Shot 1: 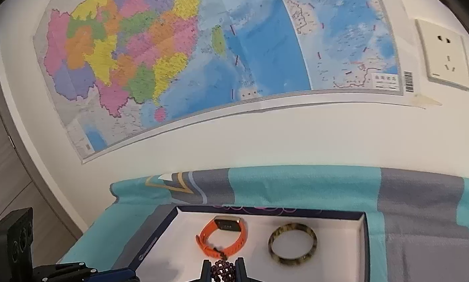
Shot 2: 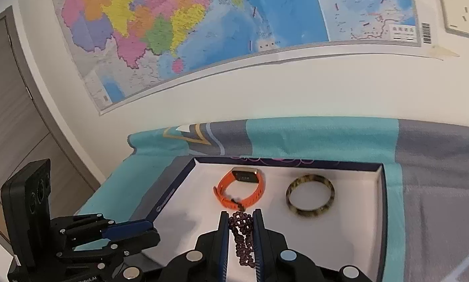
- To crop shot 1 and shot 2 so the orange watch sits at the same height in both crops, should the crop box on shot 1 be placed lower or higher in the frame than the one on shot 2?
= lower
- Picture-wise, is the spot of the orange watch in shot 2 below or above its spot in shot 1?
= above
